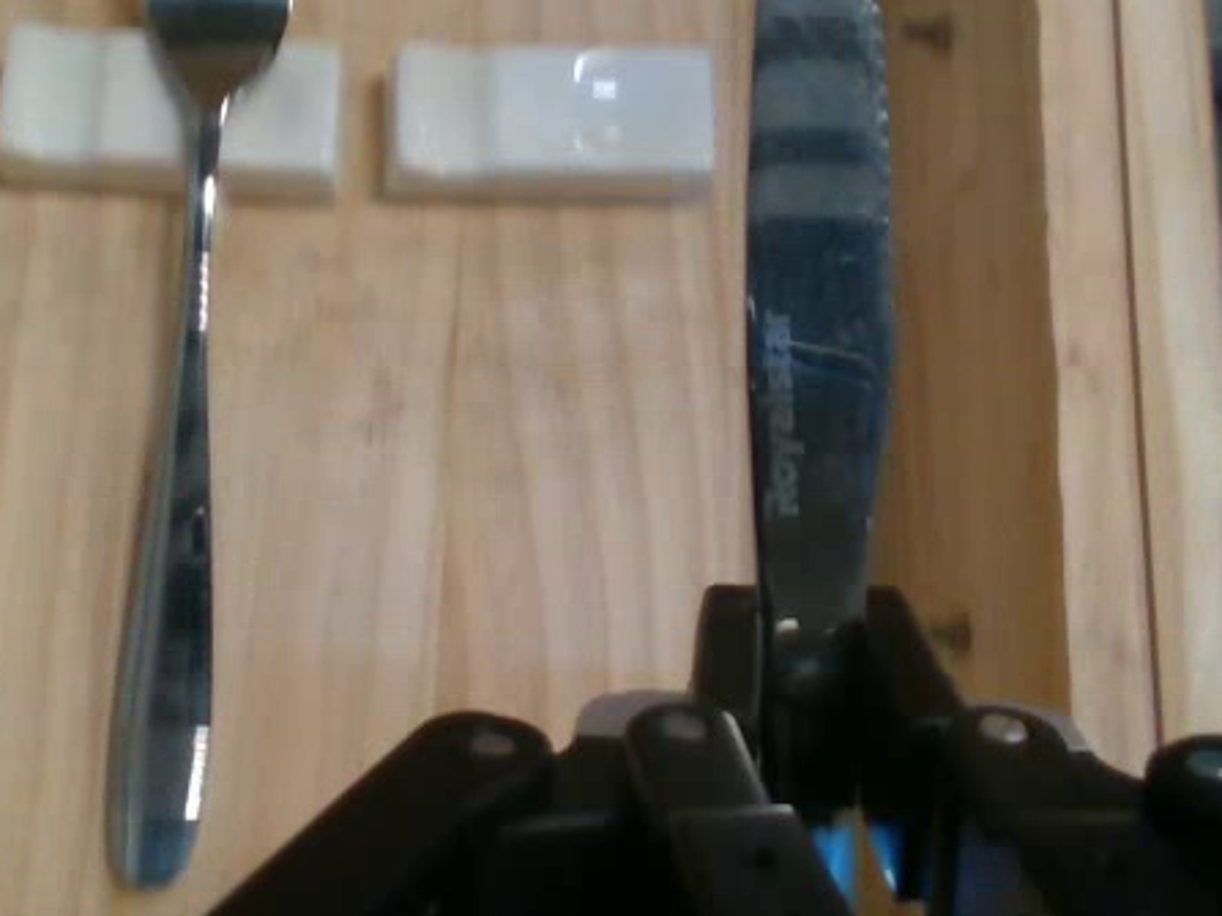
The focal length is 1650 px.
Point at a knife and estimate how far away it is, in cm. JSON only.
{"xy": [818, 334], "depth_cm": 17.7}
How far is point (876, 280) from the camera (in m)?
0.176
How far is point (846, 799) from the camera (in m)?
0.172
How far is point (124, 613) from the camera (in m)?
0.351
